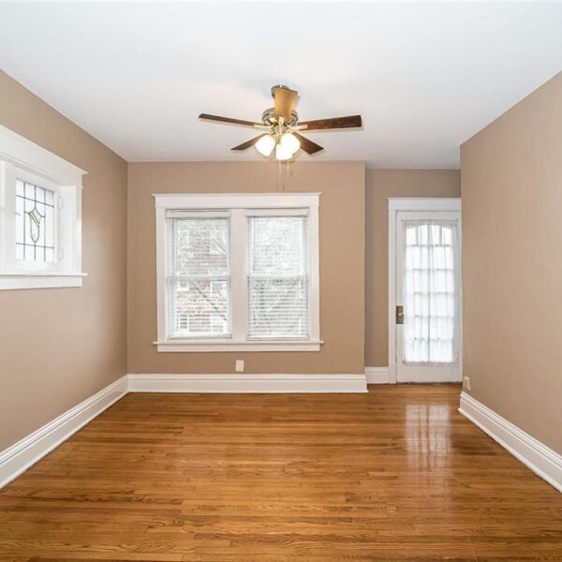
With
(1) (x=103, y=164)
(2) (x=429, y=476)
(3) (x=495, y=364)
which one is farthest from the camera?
(1) (x=103, y=164)

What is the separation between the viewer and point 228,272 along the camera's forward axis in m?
4.52

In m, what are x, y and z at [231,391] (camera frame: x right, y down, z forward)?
(-0.57, 1.28, 4.50)

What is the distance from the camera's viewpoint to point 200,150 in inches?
162

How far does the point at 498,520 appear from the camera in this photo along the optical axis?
2.16 m

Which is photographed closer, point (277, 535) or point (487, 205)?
point (277, 535)

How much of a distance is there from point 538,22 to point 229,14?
1628mm

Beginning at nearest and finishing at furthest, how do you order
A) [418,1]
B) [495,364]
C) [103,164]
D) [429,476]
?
1. [418,1]
2. [429,476]
3. [495,364]
4. [103,164]

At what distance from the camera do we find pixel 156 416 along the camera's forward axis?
3.75m

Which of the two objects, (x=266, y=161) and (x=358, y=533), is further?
(x=266, y=161)

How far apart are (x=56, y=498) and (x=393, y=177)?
4.58m

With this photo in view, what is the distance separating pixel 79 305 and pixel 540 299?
376 centimetres

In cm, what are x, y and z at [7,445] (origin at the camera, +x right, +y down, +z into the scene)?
(-184, 111, 260)

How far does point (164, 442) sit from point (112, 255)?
2101mm

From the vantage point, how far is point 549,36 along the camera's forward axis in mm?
2154

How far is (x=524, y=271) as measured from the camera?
2904 millimetres

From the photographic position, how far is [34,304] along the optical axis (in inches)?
113

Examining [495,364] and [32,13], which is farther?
[495,364]

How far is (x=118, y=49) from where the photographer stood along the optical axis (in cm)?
230

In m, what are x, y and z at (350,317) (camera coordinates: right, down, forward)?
(0.82, 0.42, 4.51)

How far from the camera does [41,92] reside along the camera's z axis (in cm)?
283

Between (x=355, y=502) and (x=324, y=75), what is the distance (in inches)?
107

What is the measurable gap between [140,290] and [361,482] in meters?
3.21
